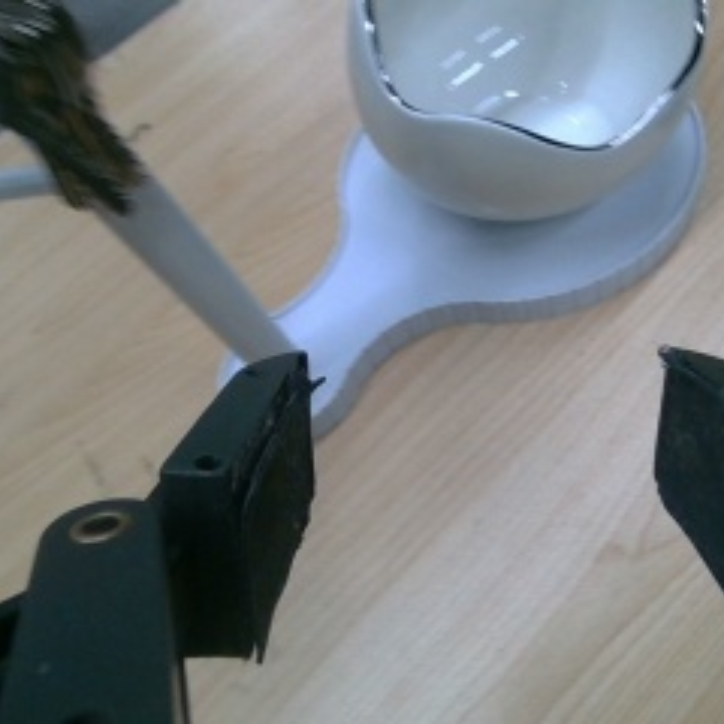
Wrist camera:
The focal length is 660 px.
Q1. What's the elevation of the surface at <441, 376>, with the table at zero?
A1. roughly 0.0 centimeters

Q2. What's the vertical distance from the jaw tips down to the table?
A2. roughly 13.3 centimeters

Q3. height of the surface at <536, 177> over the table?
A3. roughly 6.5 centimeters

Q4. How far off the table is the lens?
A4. roughly 23.4 centimeters

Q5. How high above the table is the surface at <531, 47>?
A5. roughly 3.4 centimeters

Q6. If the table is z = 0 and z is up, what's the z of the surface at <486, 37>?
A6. roughly 4.8 centimeters

